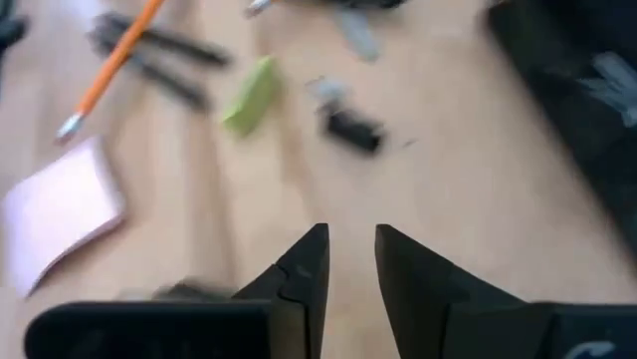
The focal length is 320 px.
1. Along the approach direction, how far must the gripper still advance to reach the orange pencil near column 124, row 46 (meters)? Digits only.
0.150
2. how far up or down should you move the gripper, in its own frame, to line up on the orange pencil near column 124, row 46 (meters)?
up 0.065
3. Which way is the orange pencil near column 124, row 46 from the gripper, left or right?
left
